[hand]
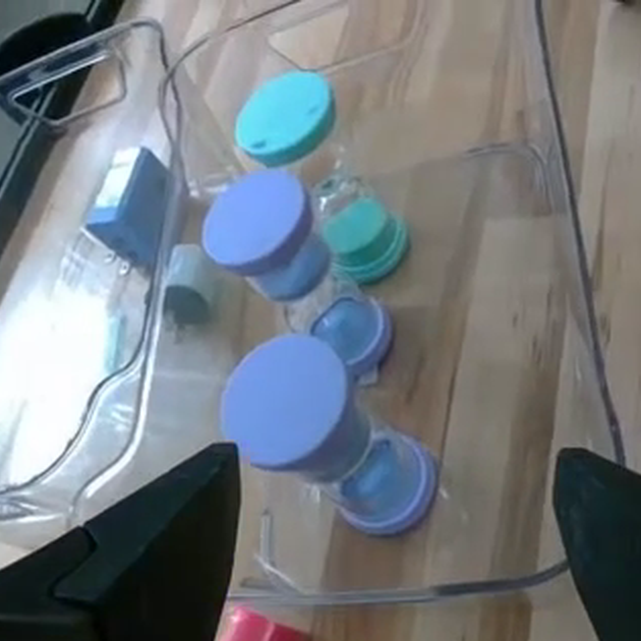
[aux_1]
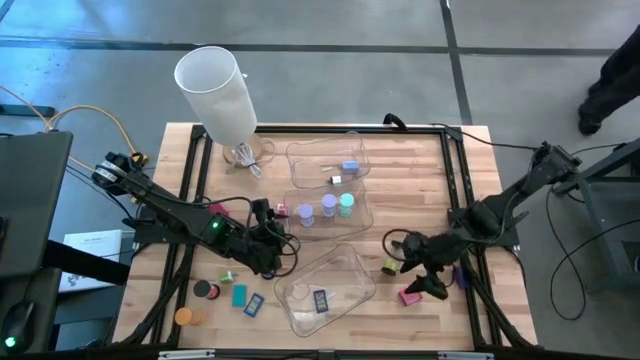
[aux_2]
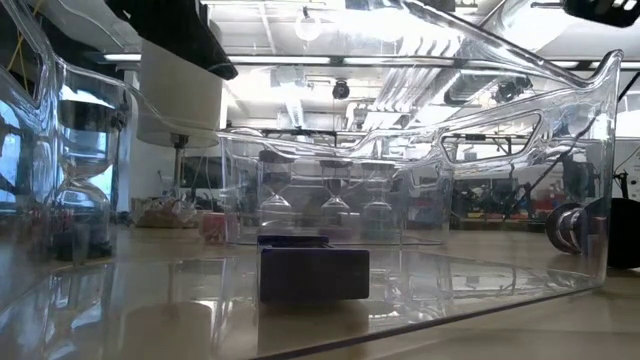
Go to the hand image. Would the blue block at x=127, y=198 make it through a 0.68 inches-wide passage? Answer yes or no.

No.

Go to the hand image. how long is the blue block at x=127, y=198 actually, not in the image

I make the blue block at x=127, y=198 about 2.4 inches.

